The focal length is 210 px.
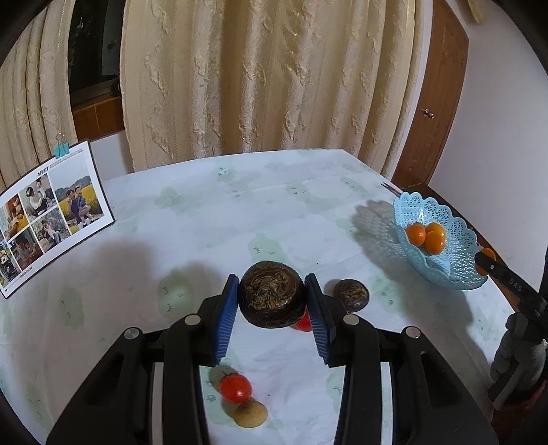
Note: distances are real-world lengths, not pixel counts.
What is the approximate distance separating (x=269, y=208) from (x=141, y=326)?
0.814 feet

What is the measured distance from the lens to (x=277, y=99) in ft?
1.936

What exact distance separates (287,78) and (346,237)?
1.712ft

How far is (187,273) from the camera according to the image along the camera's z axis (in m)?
0.229

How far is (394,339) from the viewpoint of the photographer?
0.220 ft

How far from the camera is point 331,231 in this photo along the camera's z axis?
1.020 feet

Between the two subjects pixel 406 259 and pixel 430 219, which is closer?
pixel 406 259

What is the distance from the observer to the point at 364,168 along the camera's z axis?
506 mm

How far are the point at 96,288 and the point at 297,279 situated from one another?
250 mm

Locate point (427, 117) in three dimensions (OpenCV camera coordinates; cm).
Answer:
(123.9, -86.0, 116.5)

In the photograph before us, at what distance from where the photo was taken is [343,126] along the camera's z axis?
778 millimetres

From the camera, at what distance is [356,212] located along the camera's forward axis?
0.354 metres

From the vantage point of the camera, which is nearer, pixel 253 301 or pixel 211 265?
pixel 253 301

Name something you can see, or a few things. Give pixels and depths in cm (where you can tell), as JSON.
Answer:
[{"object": "small tan fruit", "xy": [249, 414]}, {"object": "basket", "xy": [455, 270]}, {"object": "dark brown rough fruit", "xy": [272, 297], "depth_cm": 10.6}, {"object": "red tomato", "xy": [236, 388], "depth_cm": 12.9}, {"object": "photo card", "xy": [47, 215]}]

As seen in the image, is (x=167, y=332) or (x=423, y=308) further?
(x=423, y=308)

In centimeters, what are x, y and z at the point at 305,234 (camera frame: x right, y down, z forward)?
(4.8, 1.3, 29.9)

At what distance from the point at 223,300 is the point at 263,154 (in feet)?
1.330

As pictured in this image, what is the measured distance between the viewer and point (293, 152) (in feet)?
1.581
